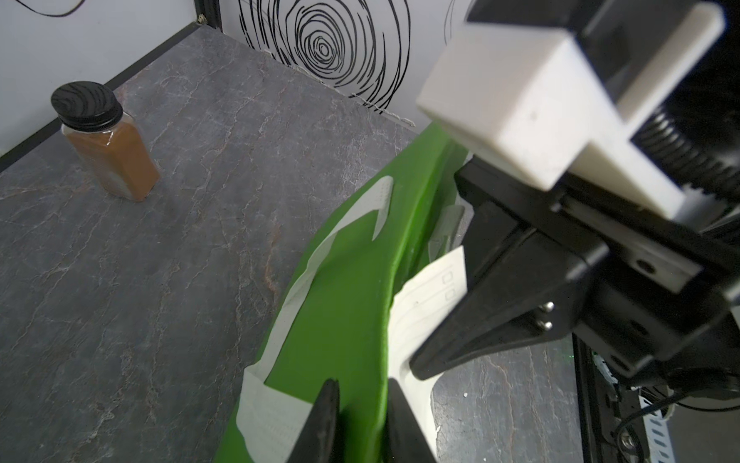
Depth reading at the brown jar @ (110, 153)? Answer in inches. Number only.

9.6

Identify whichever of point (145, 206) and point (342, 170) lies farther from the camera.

point (342, 170)

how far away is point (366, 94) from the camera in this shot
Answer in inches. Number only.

21.5

